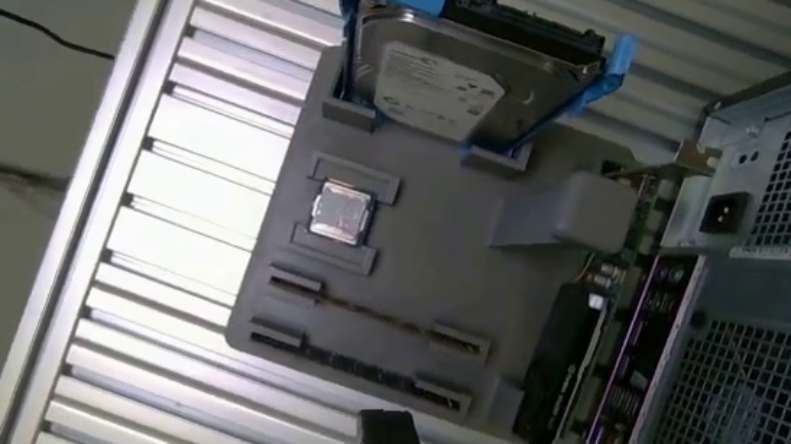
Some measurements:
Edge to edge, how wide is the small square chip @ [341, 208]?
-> 1.4 in
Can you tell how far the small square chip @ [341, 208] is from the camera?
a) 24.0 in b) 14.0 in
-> b
